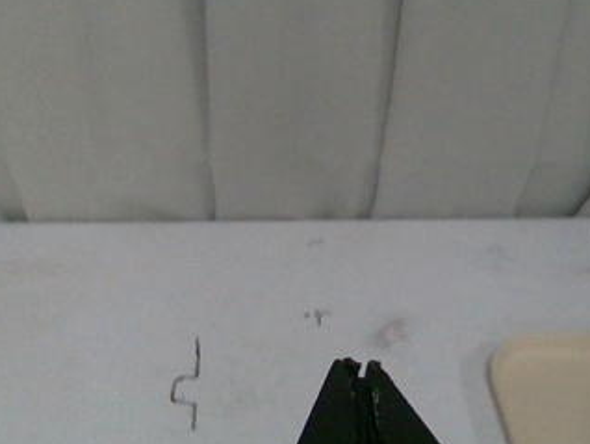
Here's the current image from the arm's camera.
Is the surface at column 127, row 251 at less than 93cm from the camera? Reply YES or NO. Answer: YES
